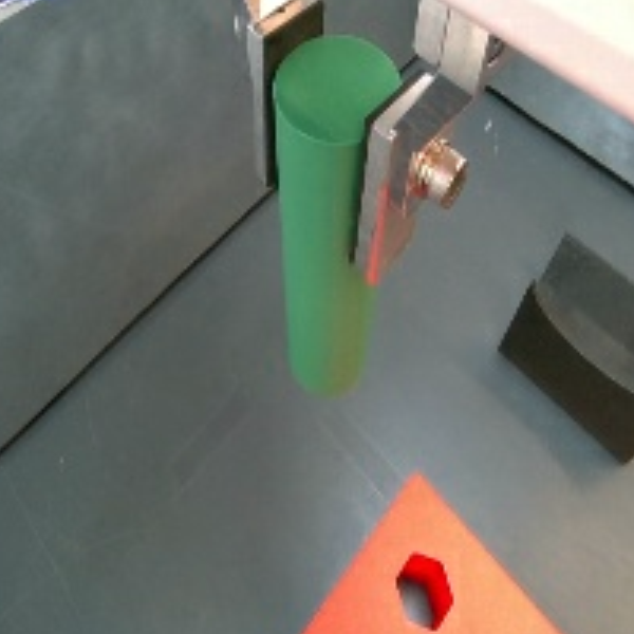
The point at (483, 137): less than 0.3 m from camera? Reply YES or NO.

NO.

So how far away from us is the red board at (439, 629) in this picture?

Maybe 30.6 cm.

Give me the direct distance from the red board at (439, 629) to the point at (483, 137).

About 41.1 cm.

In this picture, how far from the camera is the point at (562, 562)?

The point at (562, 562) sits about 37.6 cm away.

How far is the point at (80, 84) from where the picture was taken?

Looks like 40.2 cm.

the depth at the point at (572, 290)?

Depth: 47.1 cm.

